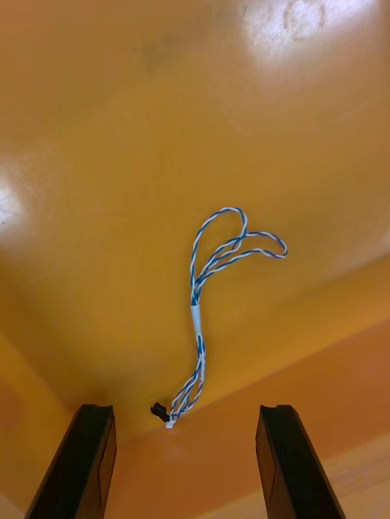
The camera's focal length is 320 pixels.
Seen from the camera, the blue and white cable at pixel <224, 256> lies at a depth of 18.7 cm.
